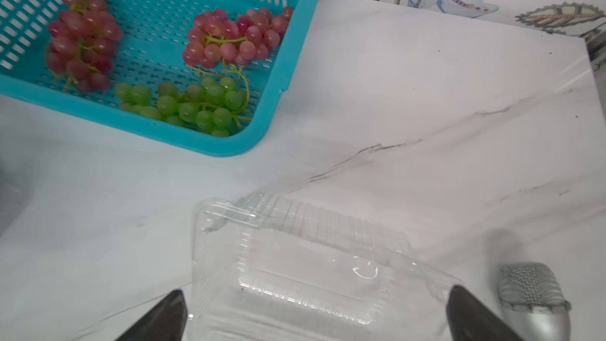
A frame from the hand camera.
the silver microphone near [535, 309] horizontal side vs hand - Right
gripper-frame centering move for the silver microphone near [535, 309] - 192 mm to the right, 118 mm down
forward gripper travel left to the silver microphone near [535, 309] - 87 mm
